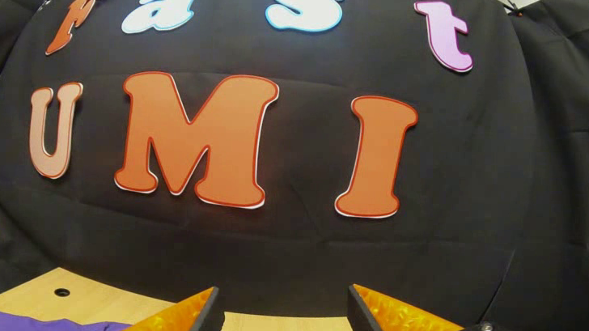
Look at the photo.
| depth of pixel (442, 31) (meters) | 0.510 |
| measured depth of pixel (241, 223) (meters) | 0.538 |
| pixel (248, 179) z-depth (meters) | 0.518 |
